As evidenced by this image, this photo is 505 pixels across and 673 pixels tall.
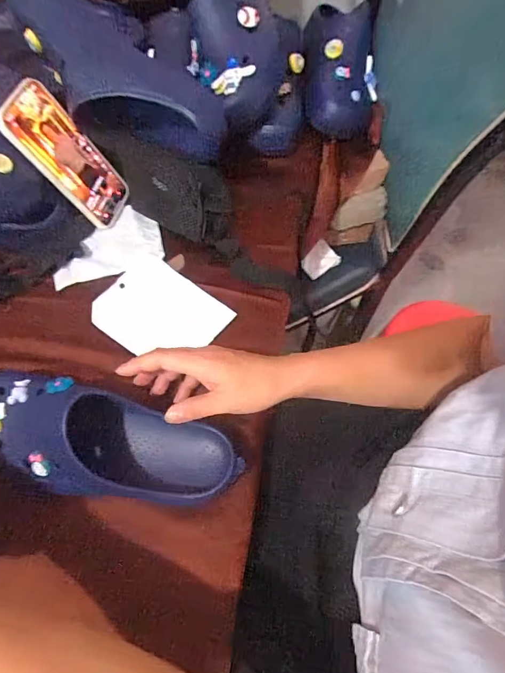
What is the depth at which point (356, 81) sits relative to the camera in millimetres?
635

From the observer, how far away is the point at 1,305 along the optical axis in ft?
1.555

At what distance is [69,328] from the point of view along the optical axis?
0.475 m

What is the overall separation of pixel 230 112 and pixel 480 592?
561mm

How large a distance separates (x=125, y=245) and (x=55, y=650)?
0.443 m

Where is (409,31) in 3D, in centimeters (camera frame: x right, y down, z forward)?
(22.6, -44.1, 62.8)

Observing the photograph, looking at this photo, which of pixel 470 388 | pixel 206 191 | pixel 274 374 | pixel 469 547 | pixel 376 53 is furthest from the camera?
pixel 376 53

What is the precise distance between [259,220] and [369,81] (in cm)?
29.9

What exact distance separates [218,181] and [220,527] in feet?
1.396

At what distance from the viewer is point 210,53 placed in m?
0.601

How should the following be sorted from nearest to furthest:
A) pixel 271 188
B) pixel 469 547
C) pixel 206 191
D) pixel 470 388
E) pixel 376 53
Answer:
1. pixel 469 547
2. pixel 470 388
3. pixel 206 191
4. pixel 271 188
5. pixel 376 53

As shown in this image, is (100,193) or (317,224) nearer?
(100,193)

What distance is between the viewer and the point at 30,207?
49.4 centimetres

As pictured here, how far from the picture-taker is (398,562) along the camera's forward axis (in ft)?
0.760

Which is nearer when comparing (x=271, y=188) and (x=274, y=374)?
(x=274, y=374)

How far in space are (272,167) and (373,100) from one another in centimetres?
22.0

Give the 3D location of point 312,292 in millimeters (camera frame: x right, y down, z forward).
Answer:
(105, -77, 724)

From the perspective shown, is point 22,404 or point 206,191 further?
point 206,191

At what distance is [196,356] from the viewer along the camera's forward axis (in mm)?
356

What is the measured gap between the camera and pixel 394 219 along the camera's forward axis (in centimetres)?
74.6

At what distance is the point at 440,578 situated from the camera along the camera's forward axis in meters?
0.206

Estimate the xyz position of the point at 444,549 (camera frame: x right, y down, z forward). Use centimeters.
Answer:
(10.8, 12.1, 22.2)

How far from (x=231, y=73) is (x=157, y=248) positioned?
0.232 m
